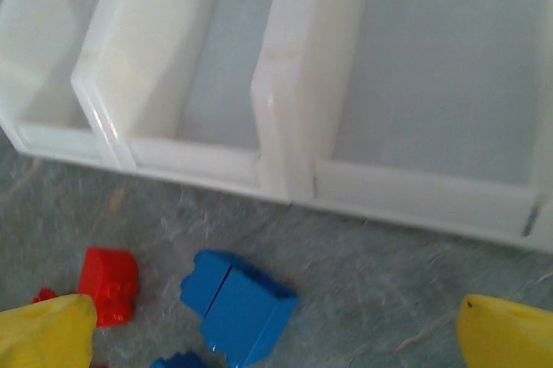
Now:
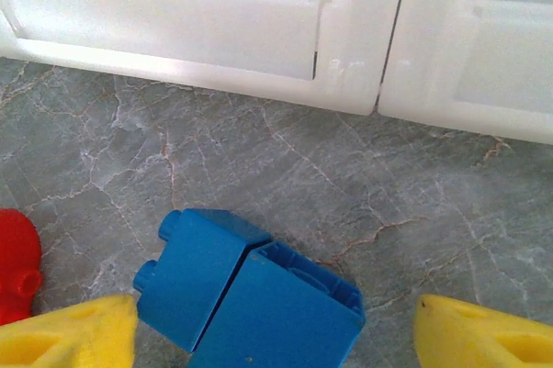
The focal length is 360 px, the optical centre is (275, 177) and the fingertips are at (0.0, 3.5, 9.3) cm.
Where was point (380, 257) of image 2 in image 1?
[310, 277]
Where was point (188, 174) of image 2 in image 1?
[215, 232]
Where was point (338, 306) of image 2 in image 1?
[269, 292]
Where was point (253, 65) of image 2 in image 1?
[236, 182]
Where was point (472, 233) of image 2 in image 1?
[357, 265]
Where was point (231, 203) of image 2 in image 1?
[236, 248]
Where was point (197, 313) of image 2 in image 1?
[207, 299]
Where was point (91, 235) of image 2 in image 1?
[164, 265]
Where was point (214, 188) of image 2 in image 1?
[228, 239]
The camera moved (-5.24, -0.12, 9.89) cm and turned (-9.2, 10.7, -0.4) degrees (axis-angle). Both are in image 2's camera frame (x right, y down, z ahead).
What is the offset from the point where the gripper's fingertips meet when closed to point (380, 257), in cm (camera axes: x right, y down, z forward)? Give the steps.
In image 1: (310, 277)
Lens distortion: small
Without the rotation = (310, 277) rotated by (9.2, -10.7, 0.4) degrees = (242, 217)
Shift in x = 242 - 380 = -138 px
Pixels from centre = 242 - 275 = -33 px
Depth = (focal length * move right - pixels from centre * move ahead) / shift = (360 * (-5.24) - (-33) * 9.89) / (-138) = (-1886.4 - (-326.37)) / (-138) = -1560.03 / (-138) = 11.3 cm
Right of the camera = (x - centre x) * depth / focal length = (380 - 275) * 11.3 / 360 = 3.3 cm
Down from the camera = (y - centre y) * depth / focal length = (257 - 177) * 11.3 / 360 = 2.5 cm
From the fingertips = (right, down, depth) - fingertips = (3.3, 2.5, 11.3) - (0.0, 3.5, 9.3) = (3.3, -1.0, 2.0) cm
Is that point where the fingertips would close? no
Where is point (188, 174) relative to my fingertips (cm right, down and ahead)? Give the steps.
In image 1: (215, 232)
Lens distortion: small
Without the rotation = (215, 232) rotated by (9.2, -10.7, 0.4) degrees = (144, 174)
Shift in x = 144 - 188 = -44 px
Pixels from centre = 144 - 275 = -131 px
Depth = (focal length * move right - pixels from centre * move ahead) / shift = (360 * (-5.24) - (-131) * 9.89) / (-44) = (-1886.4 - (-1295.59)) / (-44) = -590.81 / (-44) = 13.4 cm
Right of the camera = (x - centre x) * depth / focal length = (188 - 275) * 13.4 / 360 = -3.2 cm
Down from the camera = (y - centre y) * depth / focal length = (174 - 177) * 13.4 / 360 = -0.1 cm
From the fingertips = (right, down, depth) - fingertips = (-3.2, -0.1, 13.4) - (0.0, 3.5, 9.3) = (-3.2, -3.6, 4.1) cm
Is that point where the fingertips would close? no
